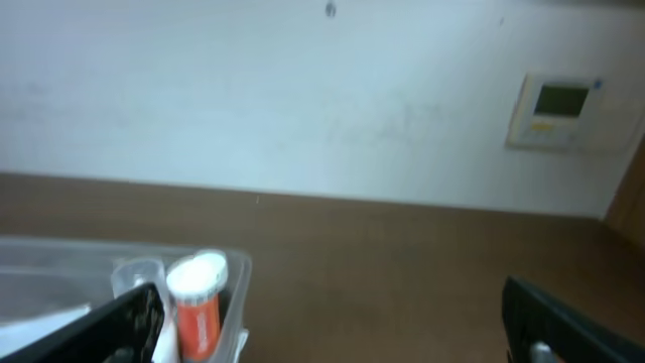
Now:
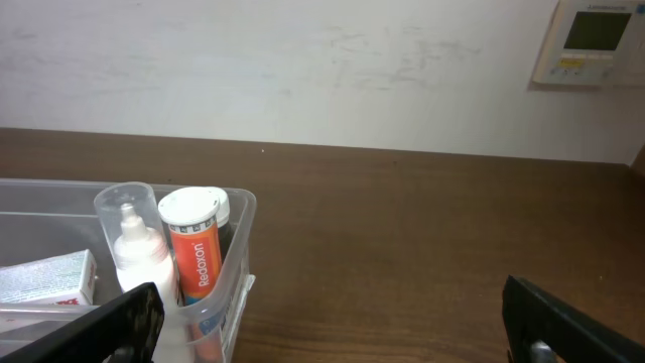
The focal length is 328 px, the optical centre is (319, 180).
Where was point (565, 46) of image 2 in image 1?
[535, 113]
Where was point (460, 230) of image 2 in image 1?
[443, 285]
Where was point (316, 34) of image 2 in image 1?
[310, 95]
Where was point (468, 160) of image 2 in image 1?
[451, 213]
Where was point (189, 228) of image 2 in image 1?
[194, 301]
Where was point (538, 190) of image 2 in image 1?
[517, 244]
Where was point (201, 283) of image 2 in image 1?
[199, 350]
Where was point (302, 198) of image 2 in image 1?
[294, 250]
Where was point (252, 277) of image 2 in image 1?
[244, 335]
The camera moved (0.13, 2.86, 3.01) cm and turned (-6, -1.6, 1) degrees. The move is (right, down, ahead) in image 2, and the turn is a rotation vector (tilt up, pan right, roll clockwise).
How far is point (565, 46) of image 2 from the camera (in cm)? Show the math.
Match in image 1: (535, 113)
Lens distortion: small
With the camera's turn undone = (535, 113) rotated by (6, 1.6, -1) degrees = (553, 71)
Parallax in y = 71 − 46 = 25 px
Pixels from centre = 71 − 180 = -109 px
Depth = (focal length × move down − pixels from centre × move ahead) / parallax = (328 × 2.86 − (-109) × 3.01) / 25 = (938.08 − (-328.09)) / 25 = 1266.17 / 25 = 50.6 cm
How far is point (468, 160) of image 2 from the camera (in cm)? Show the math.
Match in image 1: (451, 213)
Lens distortion: small
With the camera's turn undone = (451, 213) rotated by (6, 1.6, -1) degrees = (461, 176)
Parallax in y = 176 − 160 = 16 px
Pixels from centre = 176 − 180 = -4 px
Depth = (focal length × move down − pixels from centre × move ahead) / parallax = (328 × 2.86 − (-4) × 3.01) / 16 = (938.08 − (-12.04)) / 16 = 950.12 / 16 = 59.4 cm
